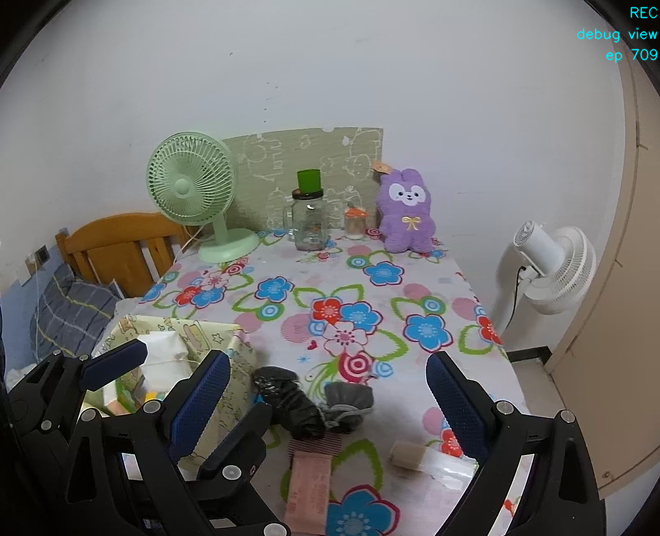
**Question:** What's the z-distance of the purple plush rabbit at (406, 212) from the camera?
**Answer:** In camera coordinates, the purple plush rabbit at (406, 212) has a depth of 56.1 cm.

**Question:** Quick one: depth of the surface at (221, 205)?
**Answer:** In this image, the depth of the surface at (221, 205) is roughly 50.0 cm.

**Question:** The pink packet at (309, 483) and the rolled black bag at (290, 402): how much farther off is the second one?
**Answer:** Behind the pink packet at (309, 483), at a greater camera distance, sits the rolled black bag at (290, 402), by 6.7 cm.

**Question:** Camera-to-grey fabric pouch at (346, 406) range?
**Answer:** From where the picture was taken, the grey fabric pouch at (346, 406) is about 23.1 cm away.

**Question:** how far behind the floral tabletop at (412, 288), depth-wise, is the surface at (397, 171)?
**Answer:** The distance from the camera to the surface at (397, 171) exceeds that to the floral tabletop at (412, 288) by 15.1 cm.

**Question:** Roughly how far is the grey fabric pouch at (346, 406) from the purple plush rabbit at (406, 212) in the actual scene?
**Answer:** Taking depth into account, the grey fabric pouch at (346, 406) and the purple plush rabbit at (406, 212) are 45.5 cm apart.

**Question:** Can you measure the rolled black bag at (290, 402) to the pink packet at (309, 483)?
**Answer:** Measured point to point, the rolled black bag at (290, 402) and the pink packet at (309, 483) are 9.4 cm apart.

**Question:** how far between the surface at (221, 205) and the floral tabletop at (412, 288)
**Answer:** The distance separating the surface at (221, 205) and the floral tabletop at (412, 288) is roughly 42.8 cm.

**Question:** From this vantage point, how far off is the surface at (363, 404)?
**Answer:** The camera depth at the surface at (363, 404) is 23.9 cm.

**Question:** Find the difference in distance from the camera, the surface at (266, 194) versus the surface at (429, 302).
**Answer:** Taking the surface at (429, 302) as the reference, the surface at (266, 194) is farther away by 25.8 cm.

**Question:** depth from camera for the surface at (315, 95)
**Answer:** The surface at (315, 95) sits 53.6 cm from the camera.

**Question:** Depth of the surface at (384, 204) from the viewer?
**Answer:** The distance between the lens and the surface at (384, 204) is 59.0 cm.

